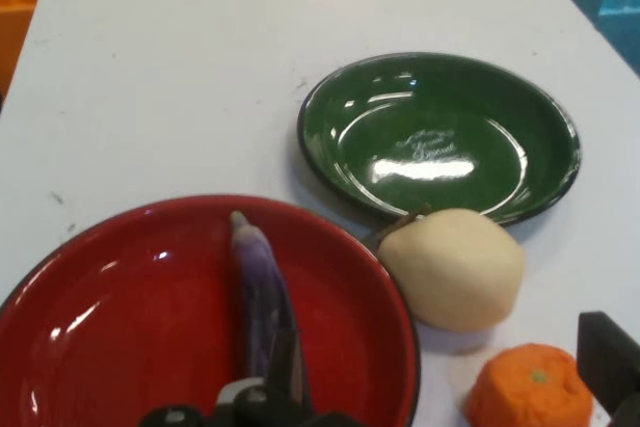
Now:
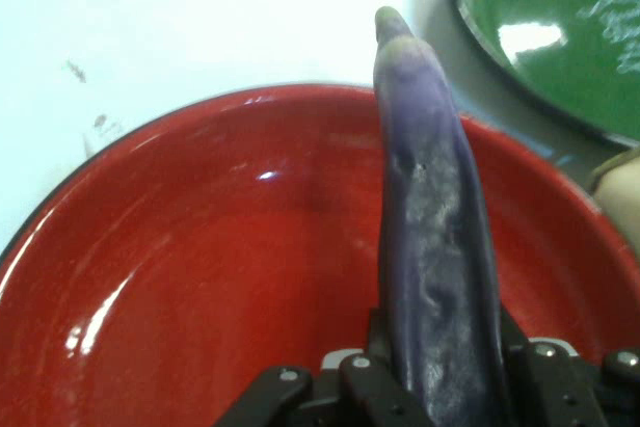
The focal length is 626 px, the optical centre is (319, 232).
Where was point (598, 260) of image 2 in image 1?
[375, 289]
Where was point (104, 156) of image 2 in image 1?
[69, 244]
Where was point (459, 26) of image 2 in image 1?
[306, 156]
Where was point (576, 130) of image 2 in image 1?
[377, 215]
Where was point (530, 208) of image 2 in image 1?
[340, 262]
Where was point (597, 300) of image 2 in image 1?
[376, 314]
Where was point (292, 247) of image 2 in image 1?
[192, 298]
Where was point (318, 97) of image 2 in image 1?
[207, 203]
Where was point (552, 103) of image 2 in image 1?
[359, 199]
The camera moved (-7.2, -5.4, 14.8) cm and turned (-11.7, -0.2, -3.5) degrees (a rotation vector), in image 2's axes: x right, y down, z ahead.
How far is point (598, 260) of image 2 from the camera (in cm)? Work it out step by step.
In image 1: (375, 289)
Lens distortion: small
Corrected for the turn = (375, 289) rotated by (11.7, 0.2, 3.5) degrees = (378, 164)
Disparity in x = 378 - 598 = -220 px
Pixels from centre = 378 - 319 = 59 px
Depth = (focal length · move right - pixels from centre · move ahead) / disparity = (626 · (-7.2) - 59 · 14.8) / (-220) = (-4507.2 - 873.2) / (-220) = -5380.4 / (-220) = 24.5 cm
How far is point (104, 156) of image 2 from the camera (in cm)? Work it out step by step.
In image 1: (69, 244)
Lens distortion: small
Corrected for the turn = (69, 244) rotated by (11.7, 0.2, 3.5) degrees = (70, 99)
Disparity in y = 99 - 156 = -57 px
Pixels from centre = 99 - 232 = -133 px
Depth = (focal length · move down - pixels from centre · move ahead) / disparity = (626 · (-5.4) - (-133) · 14.8) / (-57) = (-3380.4 - (-1968.4)) / (-57) = -1412 / (-57) = 24.8 cm
